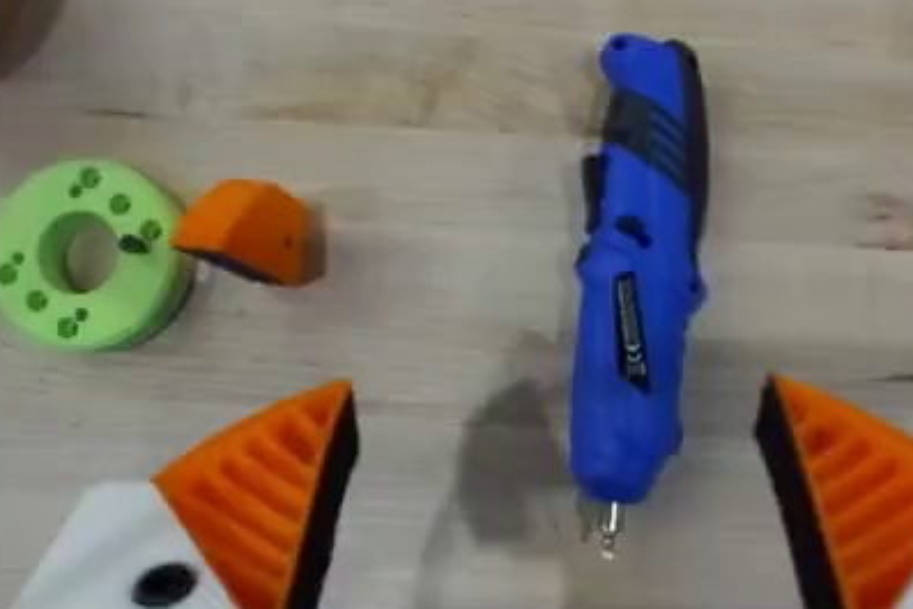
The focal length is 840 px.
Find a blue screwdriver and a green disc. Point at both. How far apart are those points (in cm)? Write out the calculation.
Blue screwdriver: at (645, 175), depth ≈ 35.8 cm
Green disc: at (83, 191), depth ≈ 38.3 cm
Offset in the image plane ≈ 25.2 cm
Depth offset = 38.3 - 35.8 = 2.5 cm
Total distance = √(offset in the image plane² + depth offset²) = √(25.2² + 2.5²) = 25.3 cm
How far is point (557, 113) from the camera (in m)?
0.40
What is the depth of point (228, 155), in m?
0.40
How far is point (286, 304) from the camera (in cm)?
39.7
